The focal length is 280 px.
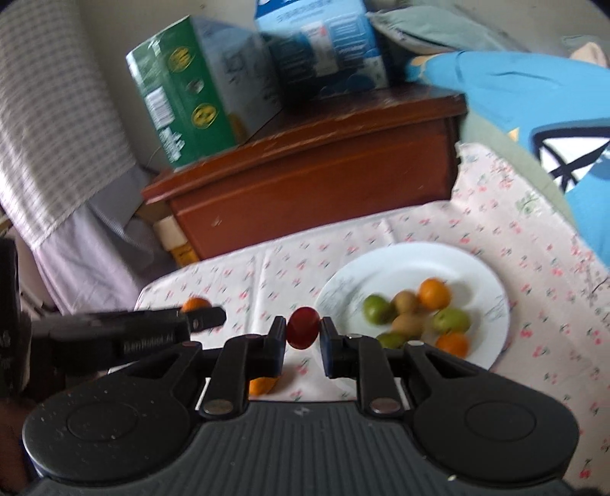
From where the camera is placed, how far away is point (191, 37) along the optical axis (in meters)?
0.250

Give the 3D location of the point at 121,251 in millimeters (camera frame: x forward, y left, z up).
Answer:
(541, 399, 13)

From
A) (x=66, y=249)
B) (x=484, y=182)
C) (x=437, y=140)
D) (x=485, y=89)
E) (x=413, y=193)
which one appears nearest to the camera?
(x=485, y=89)

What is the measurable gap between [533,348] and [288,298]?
284mm

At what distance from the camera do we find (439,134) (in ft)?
1.108

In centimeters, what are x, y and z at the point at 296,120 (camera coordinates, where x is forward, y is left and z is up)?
(38.1, 0.7, 19.9)

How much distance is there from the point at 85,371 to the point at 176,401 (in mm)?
84

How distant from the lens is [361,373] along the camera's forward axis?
0.239ft

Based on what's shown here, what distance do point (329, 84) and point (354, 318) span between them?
46.2 centimetres

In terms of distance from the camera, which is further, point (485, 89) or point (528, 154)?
point (485, 89)

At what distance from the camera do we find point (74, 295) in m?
0.530

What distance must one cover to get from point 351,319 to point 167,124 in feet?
1.123

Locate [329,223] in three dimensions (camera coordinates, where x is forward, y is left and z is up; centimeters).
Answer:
(43.3, -4.3, 5.1)

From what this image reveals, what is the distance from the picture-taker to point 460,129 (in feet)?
1.094

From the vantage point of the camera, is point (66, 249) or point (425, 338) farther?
point (66, 249)

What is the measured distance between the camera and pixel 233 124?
1.078 ft

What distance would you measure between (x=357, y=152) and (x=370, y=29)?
280 millimetres

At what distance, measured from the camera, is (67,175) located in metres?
0.433

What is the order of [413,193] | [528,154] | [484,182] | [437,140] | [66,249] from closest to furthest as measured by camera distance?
1. [528,154]
2. [484,182]
3. [437,140]
4. [413,193]
5. [66,249]

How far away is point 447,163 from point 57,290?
870 millimetres

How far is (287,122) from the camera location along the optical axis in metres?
0.397

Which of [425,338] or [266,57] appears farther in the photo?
[266,57]

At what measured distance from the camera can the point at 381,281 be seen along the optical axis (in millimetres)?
317
